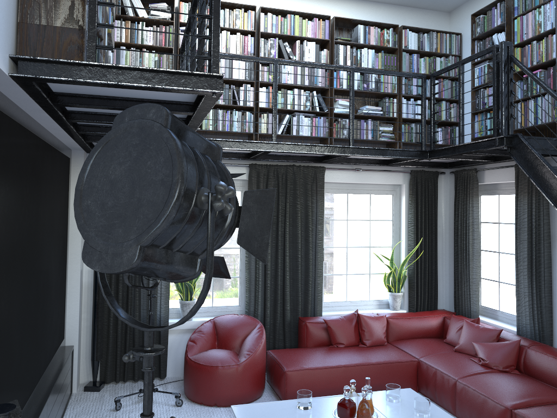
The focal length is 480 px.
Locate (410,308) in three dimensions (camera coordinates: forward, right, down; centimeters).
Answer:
(608, 167, 150)

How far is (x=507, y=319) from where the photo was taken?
548 cm

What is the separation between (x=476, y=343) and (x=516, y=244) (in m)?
1.11

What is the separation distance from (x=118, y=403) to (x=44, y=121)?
268 centimetres

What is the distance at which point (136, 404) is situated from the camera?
4563 millimetres

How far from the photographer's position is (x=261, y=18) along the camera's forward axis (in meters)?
5.46

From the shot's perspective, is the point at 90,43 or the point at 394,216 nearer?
the point at 90,43

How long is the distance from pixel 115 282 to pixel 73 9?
3449 millimetres

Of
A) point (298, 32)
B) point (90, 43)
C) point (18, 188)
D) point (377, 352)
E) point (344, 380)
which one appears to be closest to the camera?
point (90, 43)

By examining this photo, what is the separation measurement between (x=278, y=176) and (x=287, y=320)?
5.46 feet

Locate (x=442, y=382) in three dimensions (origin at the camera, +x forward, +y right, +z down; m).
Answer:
(4.54, 1.55, 1.82)

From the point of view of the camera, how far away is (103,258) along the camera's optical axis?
3.30 ft

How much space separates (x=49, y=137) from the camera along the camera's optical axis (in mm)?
3688

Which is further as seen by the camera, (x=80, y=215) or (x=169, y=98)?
(x=169, y=98)

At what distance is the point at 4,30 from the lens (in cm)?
203

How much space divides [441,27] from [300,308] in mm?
4115

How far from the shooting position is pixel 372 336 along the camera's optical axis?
5.28 m

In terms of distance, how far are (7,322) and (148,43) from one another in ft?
11.0

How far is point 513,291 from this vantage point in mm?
5428

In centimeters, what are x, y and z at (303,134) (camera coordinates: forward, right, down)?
(555, 29, -64)

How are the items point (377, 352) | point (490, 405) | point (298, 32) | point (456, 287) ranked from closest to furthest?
point (490, 405) < point (377, 352) < point (298, 32) < point (456, 287)

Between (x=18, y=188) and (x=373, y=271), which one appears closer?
(x=18, y=188)

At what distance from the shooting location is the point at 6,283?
260 centimetres
